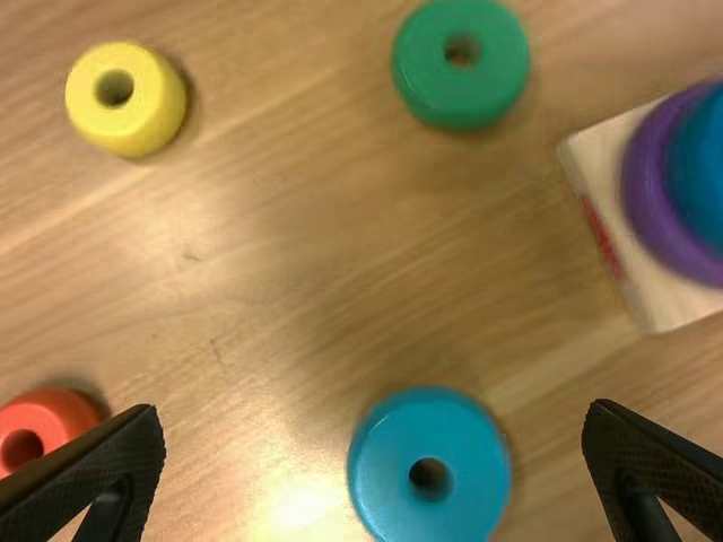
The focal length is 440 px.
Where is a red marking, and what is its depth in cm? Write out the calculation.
Position in the image: (608, 251)
Edges: (581, 195), (621, 278)
Size in the image = √((621 − 581)² + (278 − 195)²) = 92 px
Actual size ≈ 3.7 cm
Depth = focal length × actual size ÷ size in the image = 440 × 3.7 ÷ 92 = 17.7 cm
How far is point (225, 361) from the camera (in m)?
0.188
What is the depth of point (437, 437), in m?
0.163
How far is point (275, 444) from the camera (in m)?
0.183
